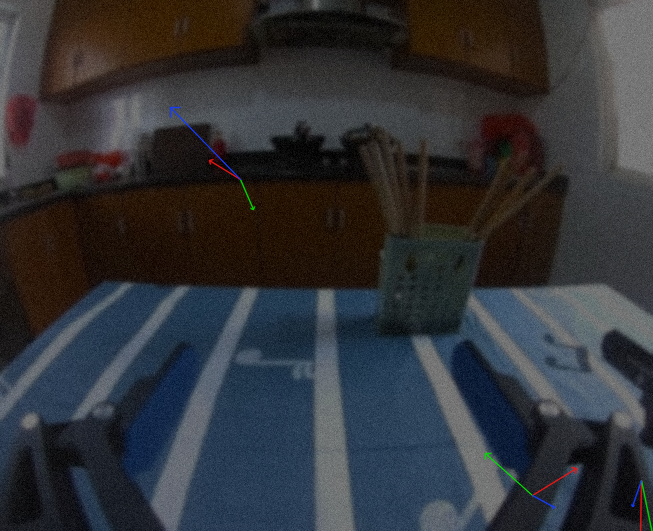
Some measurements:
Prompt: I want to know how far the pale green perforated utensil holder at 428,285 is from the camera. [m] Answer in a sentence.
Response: From the viewpoint of this photo, the pale green perforated utensil holder at 428,285 is 0.39 m away.

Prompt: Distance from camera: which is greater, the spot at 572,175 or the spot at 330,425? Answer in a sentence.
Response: Comparing how far the spot at 572,175 and the spot at 330,425 are from the camera, the farther is the spot at 572,175.

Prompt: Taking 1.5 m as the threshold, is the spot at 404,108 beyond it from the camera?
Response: yes

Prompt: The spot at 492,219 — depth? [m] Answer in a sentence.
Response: The camera depth at the spot at 492,219 is 0.35 m.

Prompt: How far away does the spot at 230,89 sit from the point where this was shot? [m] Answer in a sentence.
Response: In camera coordinates, the spot at 230,89 has a depth of 1.72 m.

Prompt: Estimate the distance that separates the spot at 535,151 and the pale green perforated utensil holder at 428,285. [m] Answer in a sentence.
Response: The real-world distance between the spot at 535,151 and the pale green perforated utensil holder at 428,285 is approximately 1.99 m.

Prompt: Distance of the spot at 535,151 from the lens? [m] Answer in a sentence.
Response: The distance between the lens and the spot at 535,151 is 1.65 m.

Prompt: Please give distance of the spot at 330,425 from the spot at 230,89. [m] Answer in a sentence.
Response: From the spot at 330,425 to the spot at 230,89 it is 2.06 m.

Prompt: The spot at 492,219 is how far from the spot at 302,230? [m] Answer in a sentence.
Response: A string stretched from the spot at 302,230 to the spot at 492,219 would measure 1.23 m.

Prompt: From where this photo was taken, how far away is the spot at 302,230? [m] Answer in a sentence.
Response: Looking through the camera, the spot at 302,230 is about 1.52 m away.

